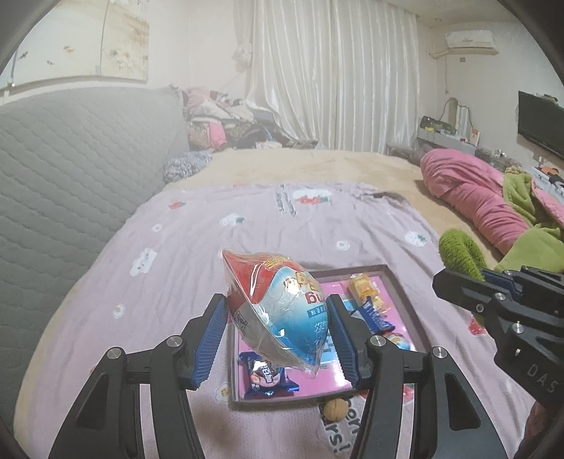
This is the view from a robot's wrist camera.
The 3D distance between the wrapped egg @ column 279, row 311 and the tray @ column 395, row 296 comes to 366 millimetres.
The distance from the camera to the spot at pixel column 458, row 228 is 583 millimetres.
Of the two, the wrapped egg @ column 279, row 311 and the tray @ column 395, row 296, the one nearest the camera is the wrapped egg.
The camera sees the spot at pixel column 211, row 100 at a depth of 1509 millimetres.
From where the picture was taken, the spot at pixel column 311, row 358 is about 91 millimetres away.
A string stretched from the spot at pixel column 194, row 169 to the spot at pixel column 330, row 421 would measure 1188 millimetres.
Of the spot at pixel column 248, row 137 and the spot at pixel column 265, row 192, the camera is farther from the spot at pixel column 248, row 137.
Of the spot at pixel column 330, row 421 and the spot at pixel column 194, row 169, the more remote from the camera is the spot at pixel column 194, row 169.
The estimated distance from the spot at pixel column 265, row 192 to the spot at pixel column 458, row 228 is 727 millimetres.
